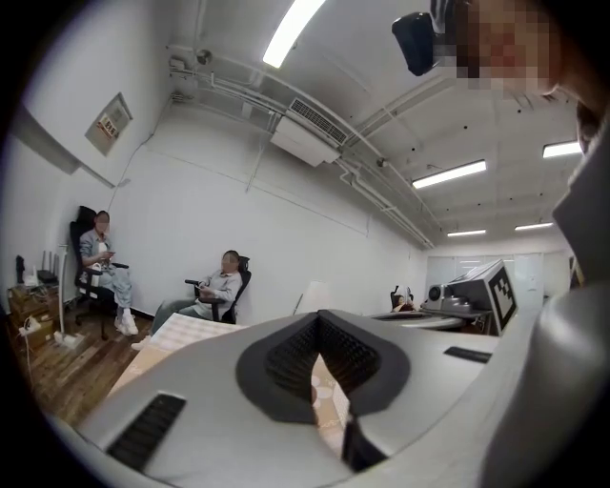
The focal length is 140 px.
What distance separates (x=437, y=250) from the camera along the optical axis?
3606 mm

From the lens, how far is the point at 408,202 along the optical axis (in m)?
2.771

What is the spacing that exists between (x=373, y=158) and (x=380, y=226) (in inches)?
54.54

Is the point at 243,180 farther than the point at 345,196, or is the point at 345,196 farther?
the point at 345,196

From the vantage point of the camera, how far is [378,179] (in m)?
2.295

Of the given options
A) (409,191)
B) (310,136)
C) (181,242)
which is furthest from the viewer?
(409,191)

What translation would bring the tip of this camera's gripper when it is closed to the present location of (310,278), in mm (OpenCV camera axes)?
(-63, 489, 1852)

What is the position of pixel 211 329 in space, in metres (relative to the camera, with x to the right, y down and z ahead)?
(-0.487, 0.424, 0.532)

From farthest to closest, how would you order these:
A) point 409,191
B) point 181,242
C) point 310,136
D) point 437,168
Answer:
1. point 409,191
2. point 437,168
3. point 310,136
4. point 181,242

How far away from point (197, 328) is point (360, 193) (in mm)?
2865

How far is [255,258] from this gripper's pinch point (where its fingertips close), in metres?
1.651

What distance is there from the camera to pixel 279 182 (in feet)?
5.886

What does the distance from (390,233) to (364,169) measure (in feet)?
5.325

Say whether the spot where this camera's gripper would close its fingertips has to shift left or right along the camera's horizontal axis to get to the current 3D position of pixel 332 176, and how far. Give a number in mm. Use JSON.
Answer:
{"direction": "right", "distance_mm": 288}

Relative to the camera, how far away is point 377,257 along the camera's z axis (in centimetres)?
278.5

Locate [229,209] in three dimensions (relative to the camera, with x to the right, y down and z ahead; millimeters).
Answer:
(-953, -345, 1464)

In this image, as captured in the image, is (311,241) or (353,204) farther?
(353,204)

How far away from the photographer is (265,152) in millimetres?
1698

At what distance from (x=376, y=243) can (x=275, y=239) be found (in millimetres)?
1999

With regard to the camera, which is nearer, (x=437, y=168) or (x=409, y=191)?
(x=437, y=168)

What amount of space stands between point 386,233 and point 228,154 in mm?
3178

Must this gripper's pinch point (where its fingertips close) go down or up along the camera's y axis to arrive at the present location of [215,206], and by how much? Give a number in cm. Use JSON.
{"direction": "up", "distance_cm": 42.2}

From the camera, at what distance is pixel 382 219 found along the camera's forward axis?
295.5 centimetres

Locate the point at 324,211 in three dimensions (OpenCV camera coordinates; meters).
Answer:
(0.155, -0.435, 2.144)

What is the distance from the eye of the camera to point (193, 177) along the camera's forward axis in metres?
1.241

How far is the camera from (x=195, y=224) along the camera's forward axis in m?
1.268

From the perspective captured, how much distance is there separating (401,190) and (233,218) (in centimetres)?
306.9
